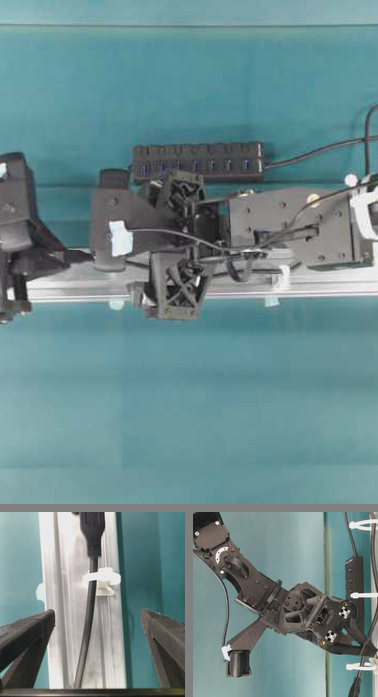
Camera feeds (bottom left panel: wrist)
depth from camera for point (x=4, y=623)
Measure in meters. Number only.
0.222
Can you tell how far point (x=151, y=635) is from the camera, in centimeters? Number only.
13.2
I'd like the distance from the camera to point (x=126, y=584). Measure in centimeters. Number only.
22.8
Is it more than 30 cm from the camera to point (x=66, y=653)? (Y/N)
N
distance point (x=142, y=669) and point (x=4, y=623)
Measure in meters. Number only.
0.130
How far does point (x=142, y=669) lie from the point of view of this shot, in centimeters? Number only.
22.6
